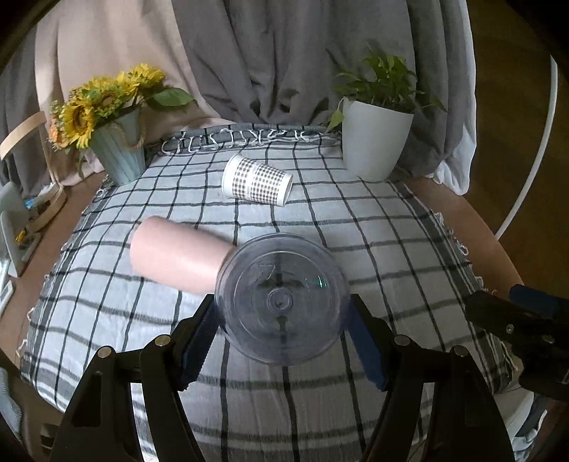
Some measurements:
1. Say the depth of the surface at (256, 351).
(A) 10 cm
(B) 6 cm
A
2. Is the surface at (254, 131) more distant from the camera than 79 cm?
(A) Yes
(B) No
B
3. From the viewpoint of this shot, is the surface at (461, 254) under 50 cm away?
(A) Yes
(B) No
A
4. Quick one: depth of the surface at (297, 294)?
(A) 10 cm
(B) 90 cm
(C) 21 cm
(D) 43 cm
A
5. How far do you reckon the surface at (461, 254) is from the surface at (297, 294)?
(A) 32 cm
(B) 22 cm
A
